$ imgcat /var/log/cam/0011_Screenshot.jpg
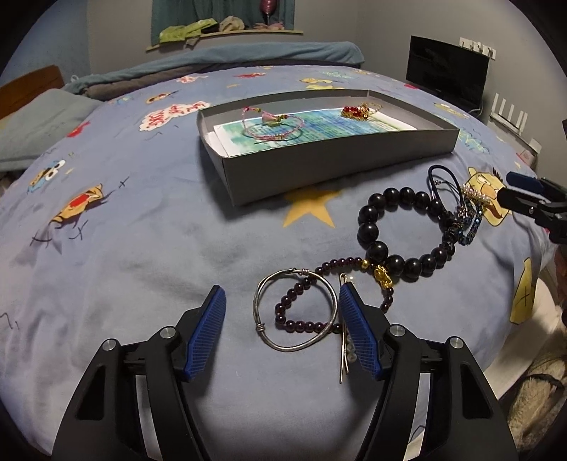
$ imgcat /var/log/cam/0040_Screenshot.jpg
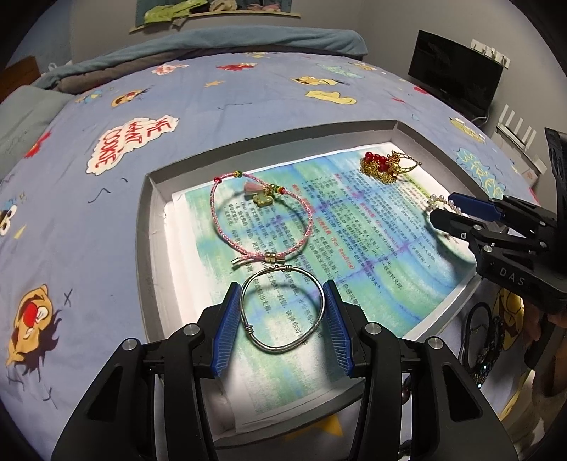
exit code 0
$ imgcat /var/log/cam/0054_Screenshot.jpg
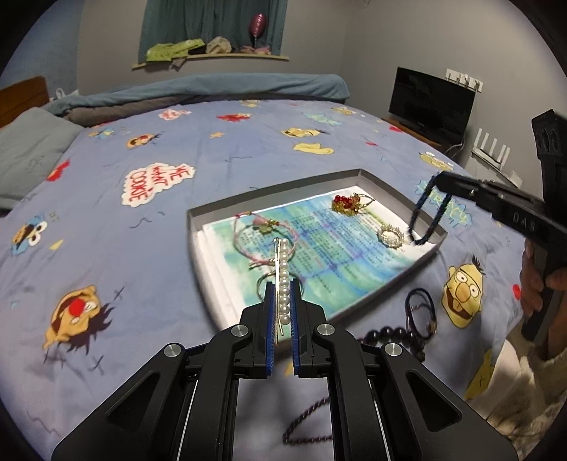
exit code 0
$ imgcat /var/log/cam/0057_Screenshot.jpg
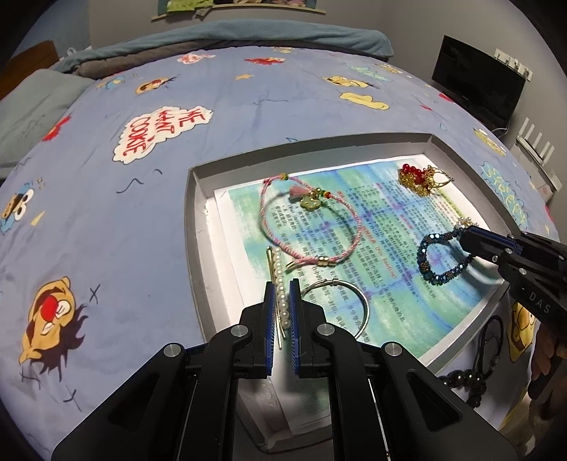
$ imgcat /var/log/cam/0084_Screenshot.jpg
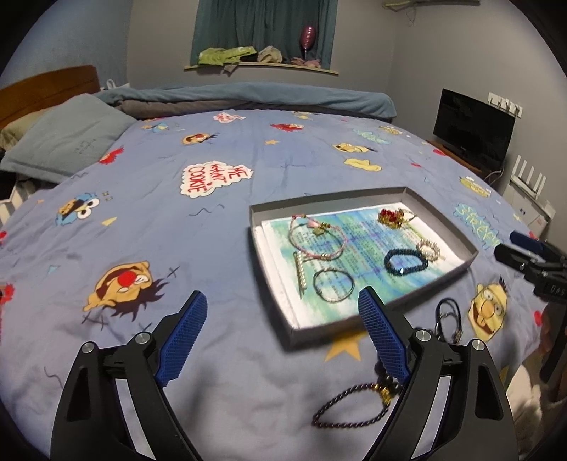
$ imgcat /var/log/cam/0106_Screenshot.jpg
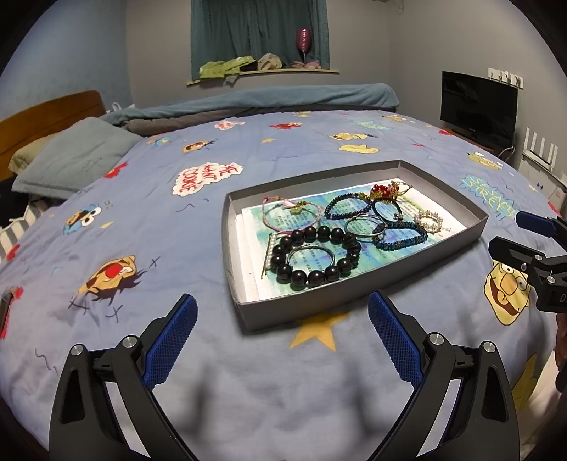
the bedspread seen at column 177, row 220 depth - 30.3 cm
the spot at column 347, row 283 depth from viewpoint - 15.0 cm
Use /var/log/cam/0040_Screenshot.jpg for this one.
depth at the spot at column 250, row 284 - 13.1 cm
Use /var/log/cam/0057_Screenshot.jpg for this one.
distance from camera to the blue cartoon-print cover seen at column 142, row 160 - 20.8 cm
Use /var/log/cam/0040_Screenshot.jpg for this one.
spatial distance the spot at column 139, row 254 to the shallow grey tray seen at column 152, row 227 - 3.5 cm
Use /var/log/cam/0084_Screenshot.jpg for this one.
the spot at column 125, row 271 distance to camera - 22.4 cm
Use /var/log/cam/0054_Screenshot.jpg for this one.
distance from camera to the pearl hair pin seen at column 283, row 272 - 13.0 cm
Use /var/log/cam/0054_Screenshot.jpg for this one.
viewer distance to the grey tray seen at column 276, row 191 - 30.3 cm
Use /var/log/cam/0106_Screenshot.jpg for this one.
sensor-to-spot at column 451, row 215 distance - 23.8 cm
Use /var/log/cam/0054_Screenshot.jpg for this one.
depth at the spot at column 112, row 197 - 30.6 cm
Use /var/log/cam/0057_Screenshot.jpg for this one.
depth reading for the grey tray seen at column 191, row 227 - 13.0 cm
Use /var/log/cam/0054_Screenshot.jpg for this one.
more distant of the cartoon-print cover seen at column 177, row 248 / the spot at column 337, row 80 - the spot at column 337, row 80
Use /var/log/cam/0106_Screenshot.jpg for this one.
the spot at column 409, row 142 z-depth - 54.5 cm
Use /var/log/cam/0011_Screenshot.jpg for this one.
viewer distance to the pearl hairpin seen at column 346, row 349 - 10.1 cm
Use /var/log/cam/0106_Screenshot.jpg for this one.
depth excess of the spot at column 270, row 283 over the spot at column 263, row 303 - 5.4 cm
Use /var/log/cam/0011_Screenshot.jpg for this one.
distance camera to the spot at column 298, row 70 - 72.1 cm
